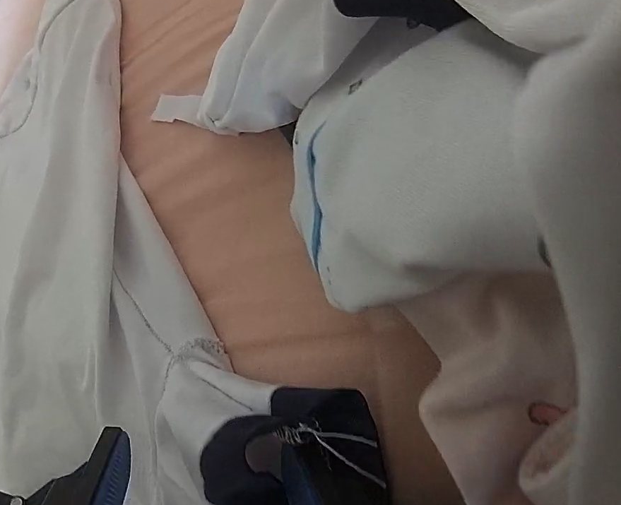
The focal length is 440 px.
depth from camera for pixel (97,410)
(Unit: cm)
About 17.2 centimetres.
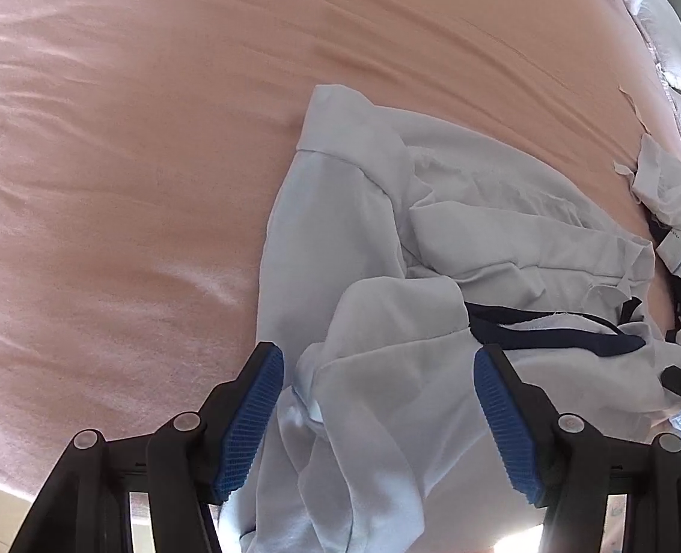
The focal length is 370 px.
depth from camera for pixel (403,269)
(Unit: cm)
About 15.5 centimetres.
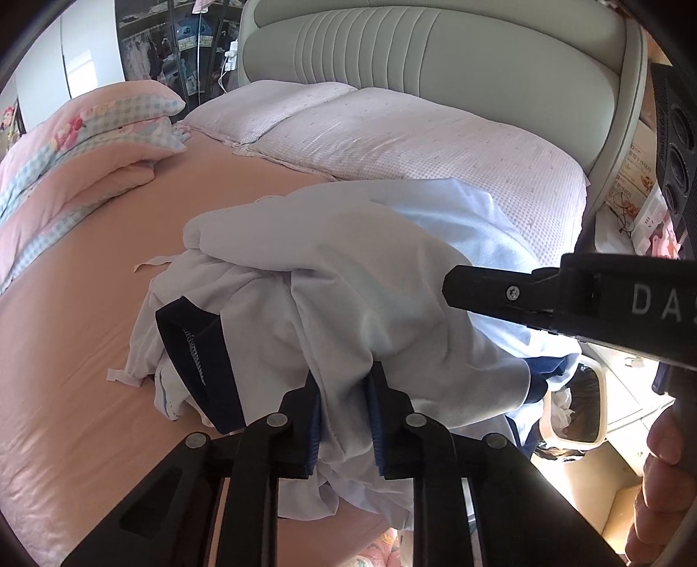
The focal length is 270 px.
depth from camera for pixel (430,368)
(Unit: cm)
About 12.4 centimetres.
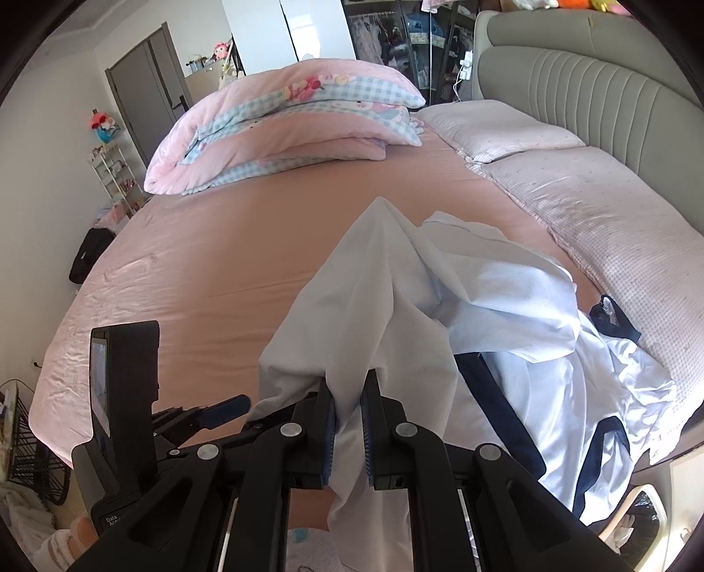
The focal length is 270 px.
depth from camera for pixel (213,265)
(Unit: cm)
About 50.3 centimetres.
